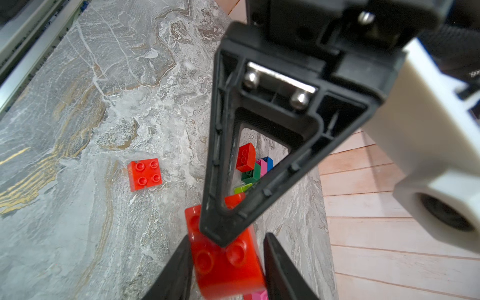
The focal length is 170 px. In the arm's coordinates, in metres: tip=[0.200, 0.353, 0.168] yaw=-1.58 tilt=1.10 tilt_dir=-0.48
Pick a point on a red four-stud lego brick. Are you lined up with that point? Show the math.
Red four-stud lego brick: pixel (229, 274)
Where the gripper would land if lowered vertically: (231, 243)
Gap right in the image ≈ -0.007 m
Gap up in the image ≈ -0.012 m
Image right, in the arm's axes = (cos(yaw), sin(yaw)) = (cos(-1.58), sin(-1.58)) = (-0.009, -1.000)
Image up, in the arm's axes = (-sin(yaw), cos(yaw)) = (1.000, -0.009)
Move = gap right × image right + gap up × image up = -0.007 × (-0.009, -1.000) + (-0.012) × (1.000, -0.009) = (-0.012, 0.007) m
Goal = tip + move = (0.200, 0.353) + (-0.012, 0.007) = (0.188, 0.360) m
Distance to move = √((-0.012)² + 0.007²) = 0.014 m
Lined up (within 0.02 m)? 0.014 < 0.02, so yes
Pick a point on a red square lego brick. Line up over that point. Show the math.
Red square lego brick: pixel (144, 170)
Where the gripper would land if lowered vertically: (231, 243)
Gap right in the image ≈ -0.023 m
Gap up in the image ≈ 0.068 m
Image right, in the arm's axes = (cos(yaw), sin(yaw)) = (cos(-1.58), sin(-1.58)) = (-0.009, -1.000)
Image up, in the arm's axes = (-sin(yaw), cos(yaw)) = (1.000, -0.009)
Move = gap right × image right + gap up × image up = -0.023 × (-0.009, -1.000) + 0.068 × (1.000, -0.009) = (0.068, 0.022) m
Goal = tip + move = (0.200, 0.353) + (0.068, 0.022) = (0.268, 0.375) m
Distance to move = √(0.068² + 0.022²) = 0.071 m
Lined up to begin with (within 0.02 m)? 0.071 ≥ 0.02, so no
